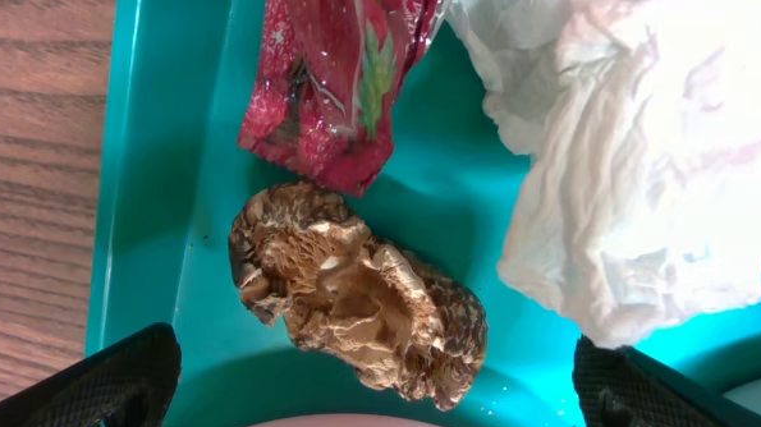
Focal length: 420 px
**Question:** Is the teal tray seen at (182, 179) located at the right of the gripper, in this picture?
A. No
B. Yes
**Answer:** A

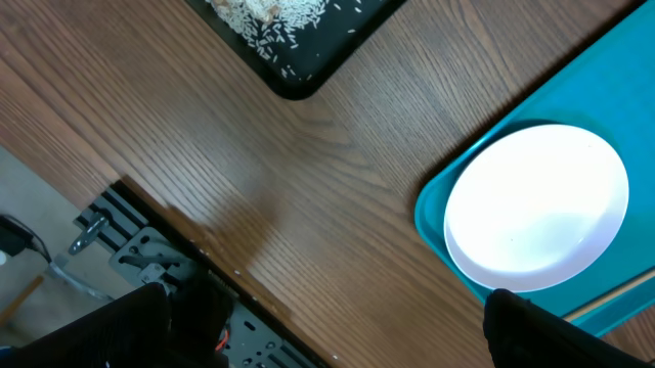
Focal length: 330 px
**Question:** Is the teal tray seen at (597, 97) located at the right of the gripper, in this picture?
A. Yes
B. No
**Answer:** A

